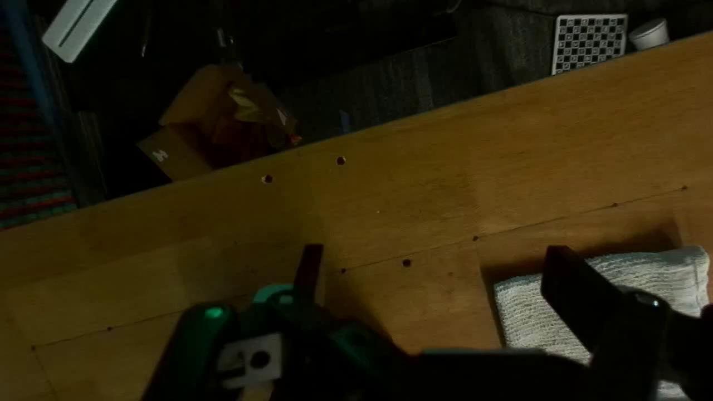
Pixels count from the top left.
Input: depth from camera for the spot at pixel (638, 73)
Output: ~15.4in.
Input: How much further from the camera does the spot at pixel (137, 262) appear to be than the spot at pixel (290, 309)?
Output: ~13.9in.
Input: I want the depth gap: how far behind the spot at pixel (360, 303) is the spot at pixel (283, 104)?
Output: ~29.6in.
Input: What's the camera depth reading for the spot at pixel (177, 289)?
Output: ~18.4in.
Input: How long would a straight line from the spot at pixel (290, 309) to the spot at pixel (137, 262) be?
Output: ~16.7in.
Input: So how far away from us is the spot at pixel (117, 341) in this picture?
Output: ~19.0in.
